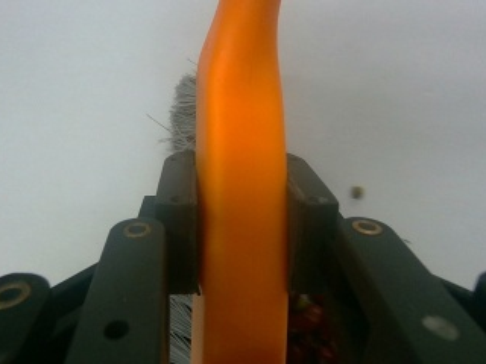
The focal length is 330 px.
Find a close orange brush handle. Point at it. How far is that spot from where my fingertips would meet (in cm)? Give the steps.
Where the fingertips would meet: at (233, 201), depth ≈ 11.2 cm
Close orange brush handle: at (240, 310), depth ≈ 7.8 cm
Forward = object depth - fingertip depth = 7.8 - 11.2 = -3.4 cm
Right of the fingertips ≈ -0.1 cm
Down from the fingertips ≈ 2.4 cm
Distance = √(forward² + right² + down²) = √((-3.4)² + (-0.1)² + 2.4²) = 4.2 cm
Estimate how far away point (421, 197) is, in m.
0.121
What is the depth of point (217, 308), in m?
0.078
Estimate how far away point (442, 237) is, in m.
0.116
